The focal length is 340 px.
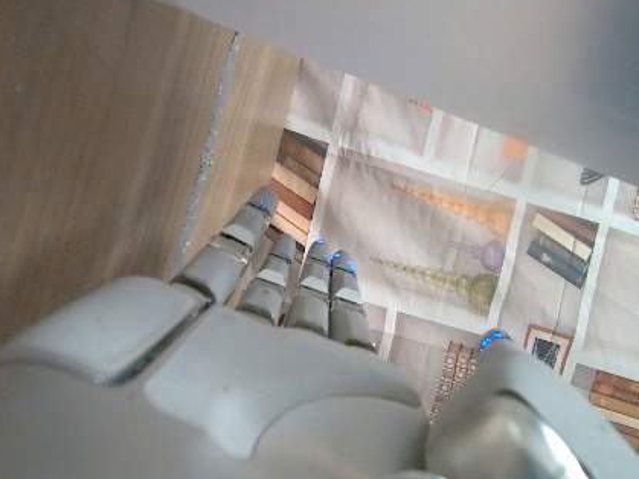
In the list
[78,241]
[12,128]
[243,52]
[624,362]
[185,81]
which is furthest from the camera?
[624,362]

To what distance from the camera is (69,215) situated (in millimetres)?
155

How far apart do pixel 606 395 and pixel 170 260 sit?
2.203 feet

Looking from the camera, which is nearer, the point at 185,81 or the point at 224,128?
the point at 185,81

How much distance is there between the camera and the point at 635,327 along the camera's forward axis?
1.714ft

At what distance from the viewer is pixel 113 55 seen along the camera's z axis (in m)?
0.158

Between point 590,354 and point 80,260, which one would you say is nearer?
point 80,260

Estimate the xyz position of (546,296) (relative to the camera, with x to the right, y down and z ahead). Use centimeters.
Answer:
(36.7, 8.5, 52.8)

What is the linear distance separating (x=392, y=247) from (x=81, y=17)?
463 millimetres

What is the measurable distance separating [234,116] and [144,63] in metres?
0.144

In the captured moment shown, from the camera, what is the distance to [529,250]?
529 mm

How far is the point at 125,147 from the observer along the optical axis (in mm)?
181

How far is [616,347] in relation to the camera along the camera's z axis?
1.717ft

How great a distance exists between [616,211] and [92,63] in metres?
0.687

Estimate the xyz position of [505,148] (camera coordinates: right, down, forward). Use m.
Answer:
(0.299, -0.134, 0.533)

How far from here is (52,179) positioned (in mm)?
142

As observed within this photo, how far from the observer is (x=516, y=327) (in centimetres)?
53.1

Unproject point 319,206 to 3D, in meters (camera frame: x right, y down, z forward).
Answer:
(0.002, -0.048, 0.544)

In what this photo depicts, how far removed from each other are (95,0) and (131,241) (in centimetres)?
11.3

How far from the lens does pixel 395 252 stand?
0.540 m

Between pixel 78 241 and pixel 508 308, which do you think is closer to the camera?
pixel 78 241

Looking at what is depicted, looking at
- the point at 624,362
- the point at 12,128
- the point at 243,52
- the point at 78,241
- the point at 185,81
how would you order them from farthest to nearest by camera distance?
1. the point at 624,362
2. the point at 243,52
3. the point at 185,81
4. the point at 78,241
5. the point at 12,128

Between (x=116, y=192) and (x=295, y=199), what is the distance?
0.371 meters
